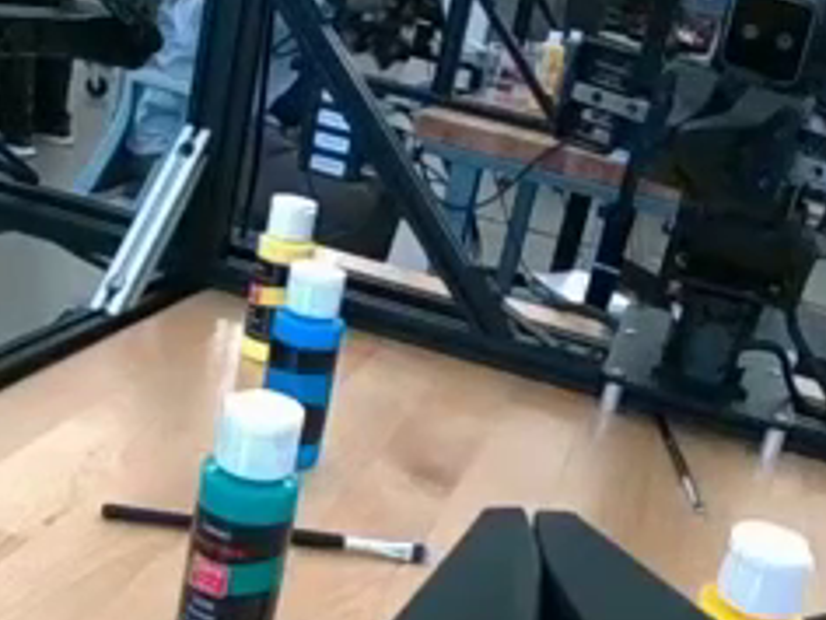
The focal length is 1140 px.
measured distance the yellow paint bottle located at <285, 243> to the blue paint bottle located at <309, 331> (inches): 5.6
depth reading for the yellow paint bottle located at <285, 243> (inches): 26.3
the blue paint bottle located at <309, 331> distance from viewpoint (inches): 21.2
